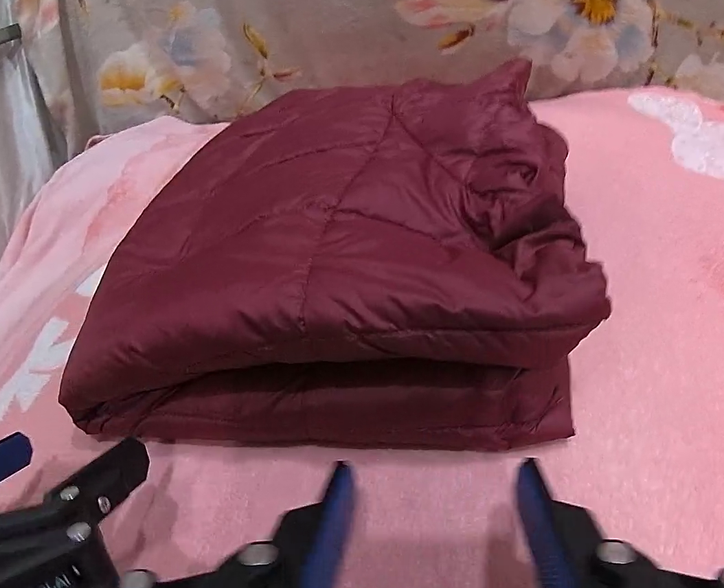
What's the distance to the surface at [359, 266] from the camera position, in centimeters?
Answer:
12.9cm
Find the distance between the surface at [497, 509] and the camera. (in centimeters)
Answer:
11.8cm
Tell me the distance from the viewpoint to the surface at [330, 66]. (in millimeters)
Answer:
577mm
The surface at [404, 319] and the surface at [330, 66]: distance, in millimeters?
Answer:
583mm
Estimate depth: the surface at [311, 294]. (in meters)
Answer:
0.127m
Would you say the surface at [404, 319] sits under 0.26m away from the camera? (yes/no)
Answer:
Yes
